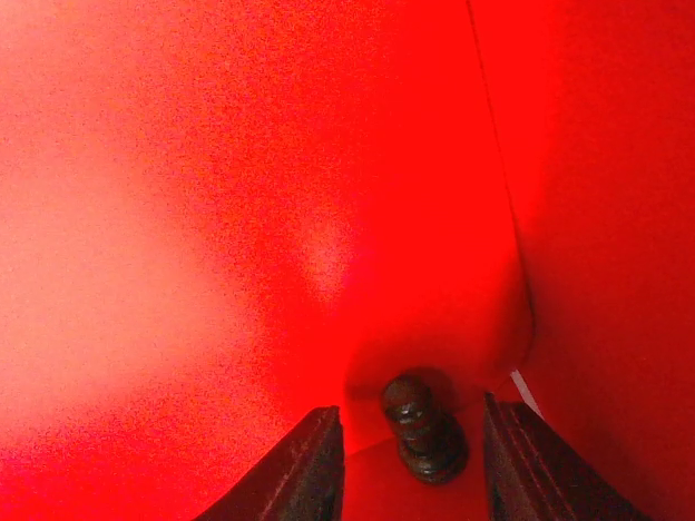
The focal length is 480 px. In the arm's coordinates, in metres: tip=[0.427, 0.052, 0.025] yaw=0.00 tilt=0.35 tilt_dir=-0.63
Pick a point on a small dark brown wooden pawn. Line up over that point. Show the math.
Small dark brown wooden pawn: at (427, 429)
Going straight down, the gripper lands at: (418, 411)
Offset right in the image ≈ 0.002 m
Offset up in the image ≈ -0.004 m
Image right, in the arm's axes = (cos(yaw), sin(yaw)) = (cos(0.00), sin(0.00)) = (1.000, 0.000)
Image up, in the arm's axes = (-sin(yaw), cos(yaw)) = (0.000, 1.000)
Move = offset right × image right + offset up × image up = 0.002 × (1.000, 0.000) + (-0.004) × (0.000, 1.000) = (0.002, -0.004) m
Goal = tip + move = (0.427, 0.052) + (0.002, -0.004) = (0.429, 0.048) m
Distance to move = √(0.002² + (-0.004)²) = 0.004 m
Lined up before the move (within 0.02 m)? 0.004 < 0.02, so yes
